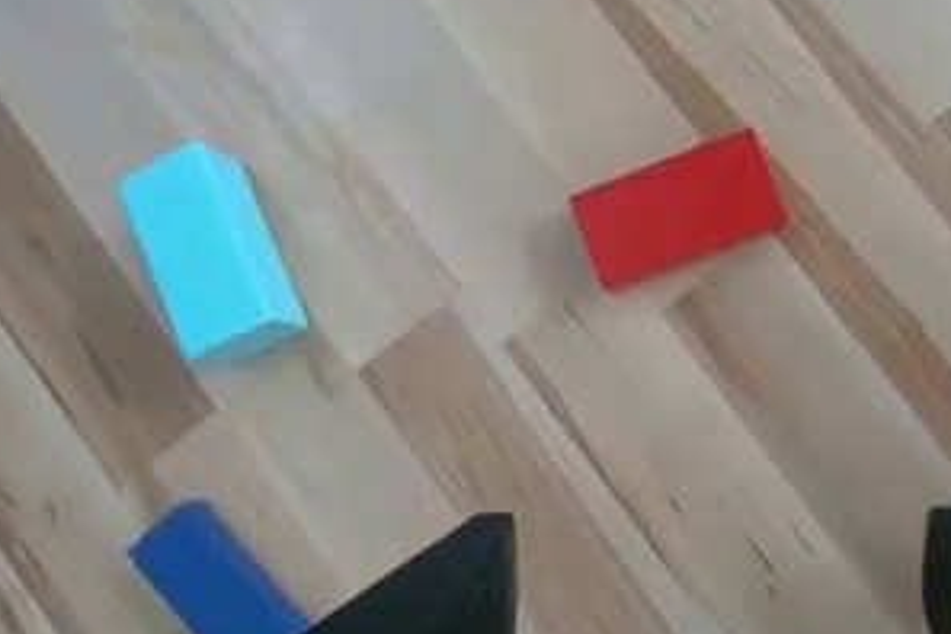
Prompt: How far back from the lens is the blue block located at (190, 206)? Use inches. Answer in a sentence.
Response: The blue block located at (190, 206) lies at roughly 12.4 inches from the camera.

Prompt: Tell me if the blue block located at (190, 206) is wider than 3 inches.
Response: no

Prompt: Determine whether the red block located at (683, 209) is wider than 0.53 inches.
Response: yes

Prompt: Longest visible extent of the blue block located at (190, 206)? Use inches. Answer in a sentence.
Response: From one end to the other, the blue block located at (190, 206) is roughly 2.6 inches.

Prompt: Check the length of the red block located at (683, 209). Use inches. Answer in a sentence.
Response: The longest visible dimension of the red block located at (683, 209) is 2.4 inches.

